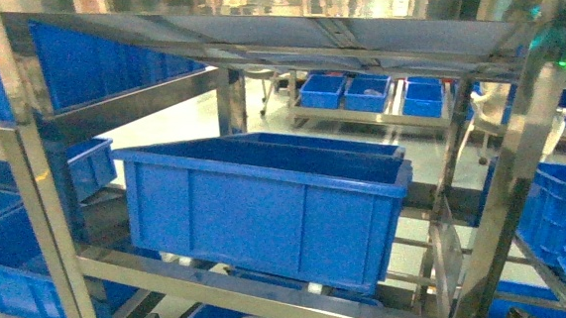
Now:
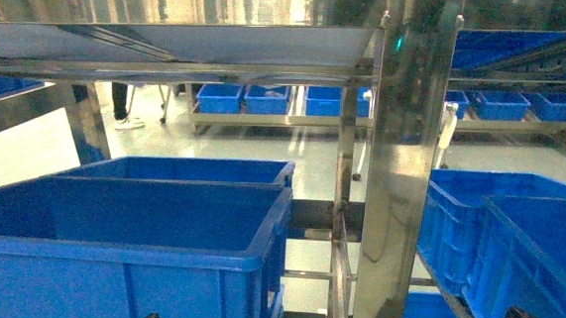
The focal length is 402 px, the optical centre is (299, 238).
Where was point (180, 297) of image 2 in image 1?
[341, 214]
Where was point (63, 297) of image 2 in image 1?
[256, 208]
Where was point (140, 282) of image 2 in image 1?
[313, 201]
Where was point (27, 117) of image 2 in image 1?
[196, 93]
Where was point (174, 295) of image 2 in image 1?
[337, 212]
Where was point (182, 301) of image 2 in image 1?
[341, 218]
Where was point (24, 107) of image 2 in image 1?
[195, 85]
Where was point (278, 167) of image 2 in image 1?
[390, 149]
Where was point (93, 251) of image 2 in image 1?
[287, 174]
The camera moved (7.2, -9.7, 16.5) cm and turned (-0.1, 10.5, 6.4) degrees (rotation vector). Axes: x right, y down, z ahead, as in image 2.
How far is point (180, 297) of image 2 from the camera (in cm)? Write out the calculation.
Match in image 1: (341, 214)
Lens distortion: small
Corrected for the turn = (341, 214) rotated by (0.1, -10.5, -6.4) degrees = (264, 213)
Disparity in x = 264 - 180 = 84 px
Pixels from centre = 264 - 299 = -35 px
Depth = (focal length * move right - pixels from centre * move ahead) / disparity = (402 * 7.2 - (-35) * 16.5) / 84 = (2894.4 - (-577.5)) / 84 = 3471.9 / 84 = 41.3 cm
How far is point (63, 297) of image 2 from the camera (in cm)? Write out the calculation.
Match in image 1: (256, 208)
Lens distortion: small
Corrected for the turn = (256, 208) rotated by (0.1, -10.5, -6.4) degrees = (176, 216)
Disparity in x = 176 - 63 = 113 px
Pixels from centre = 176 - 299 = -123 px
Depth = (focal length * move right - pixels from centre * move ahead) / disparity = (402 * 7.2 - (-123) * 16.5) / 113 = (2894.4 - (-2029.5)) / 113 = 4923.9 / 113 = 43.6 cm
